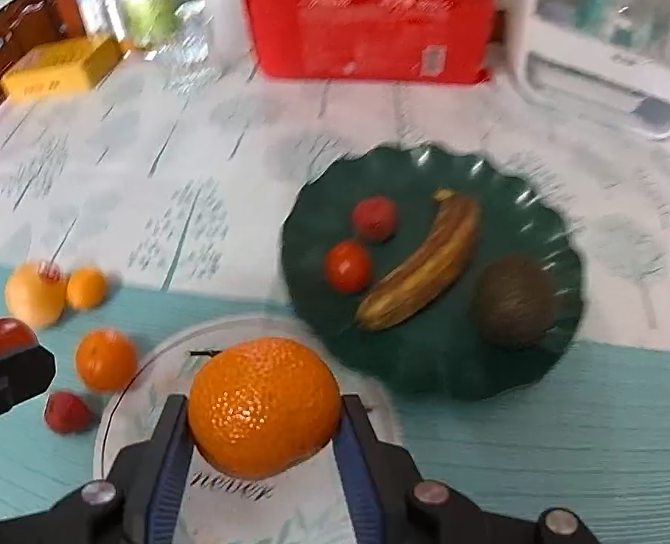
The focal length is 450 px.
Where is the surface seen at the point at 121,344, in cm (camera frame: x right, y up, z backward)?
(-14.4, -4.9, -27.9)

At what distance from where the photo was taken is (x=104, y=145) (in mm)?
462

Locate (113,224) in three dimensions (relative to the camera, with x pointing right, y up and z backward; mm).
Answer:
(-206, 47, -385)

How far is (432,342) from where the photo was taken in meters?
0.309

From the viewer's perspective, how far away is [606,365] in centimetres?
30.2

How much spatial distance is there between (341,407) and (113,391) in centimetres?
22.7

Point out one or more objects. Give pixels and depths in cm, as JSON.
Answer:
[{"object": "avocado", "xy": [515, 298], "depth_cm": 27.1}, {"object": "tangerine", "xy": [266, 408], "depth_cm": 9.8}, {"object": "dark green plate", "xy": [438, 370], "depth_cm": 29.0}, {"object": "banana", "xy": [419, 262], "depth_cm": 30.6}, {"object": "orange", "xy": [107, 360], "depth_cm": 26.8}]

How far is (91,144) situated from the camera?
0.465m

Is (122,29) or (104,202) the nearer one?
(104,202)

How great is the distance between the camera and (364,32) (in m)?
0.458

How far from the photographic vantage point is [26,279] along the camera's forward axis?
0.948ft

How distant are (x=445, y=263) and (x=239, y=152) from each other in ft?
0.815

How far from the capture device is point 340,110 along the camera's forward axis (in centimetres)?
48.4

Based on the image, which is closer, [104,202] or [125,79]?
[104,202]

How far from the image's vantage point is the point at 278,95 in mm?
506

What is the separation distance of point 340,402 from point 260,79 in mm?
510

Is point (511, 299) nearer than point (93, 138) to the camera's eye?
Yes

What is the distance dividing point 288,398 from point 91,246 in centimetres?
34.6
